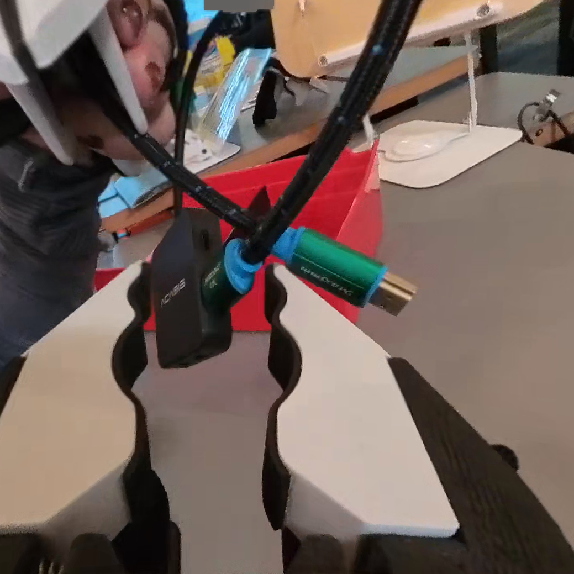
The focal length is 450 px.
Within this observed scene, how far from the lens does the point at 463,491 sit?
7.2 centimetres

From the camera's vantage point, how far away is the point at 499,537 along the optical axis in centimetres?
6.6

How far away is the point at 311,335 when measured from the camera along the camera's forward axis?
0.103 meters

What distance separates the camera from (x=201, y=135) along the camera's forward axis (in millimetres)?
981

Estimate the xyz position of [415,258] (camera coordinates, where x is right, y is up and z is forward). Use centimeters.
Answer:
(12.6, 2.8, 49.8)

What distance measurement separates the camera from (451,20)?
0.570m

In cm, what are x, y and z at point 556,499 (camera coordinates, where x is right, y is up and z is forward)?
(14.5, -12.0, 27.5)

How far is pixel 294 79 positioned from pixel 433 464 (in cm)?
95.8

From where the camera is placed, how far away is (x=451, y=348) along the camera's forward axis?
0.385 m

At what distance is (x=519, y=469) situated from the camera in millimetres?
293

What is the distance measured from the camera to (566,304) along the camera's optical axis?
15.49 inches

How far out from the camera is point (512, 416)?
323 mm

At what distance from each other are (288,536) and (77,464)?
0.251 meters

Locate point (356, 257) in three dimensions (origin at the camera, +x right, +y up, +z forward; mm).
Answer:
(16, 7, 120)
